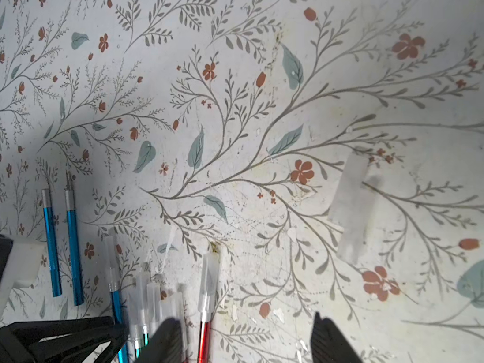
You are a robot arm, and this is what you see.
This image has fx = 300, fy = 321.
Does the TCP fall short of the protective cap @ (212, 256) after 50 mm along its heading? Yes.
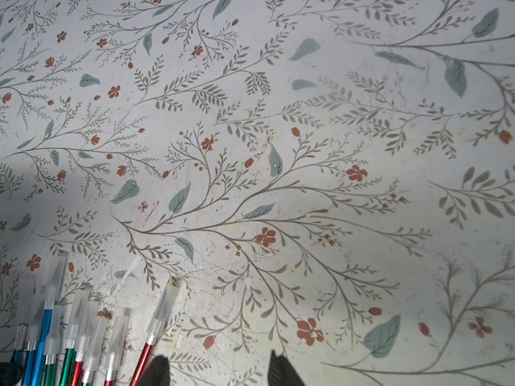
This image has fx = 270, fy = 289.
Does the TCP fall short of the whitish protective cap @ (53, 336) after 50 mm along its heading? Yes.
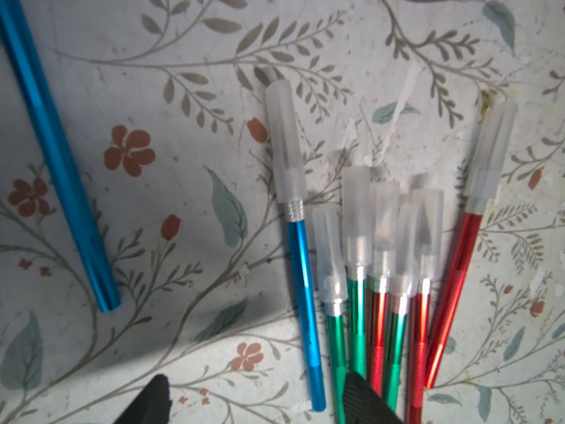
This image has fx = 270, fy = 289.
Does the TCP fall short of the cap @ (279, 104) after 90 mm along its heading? No.
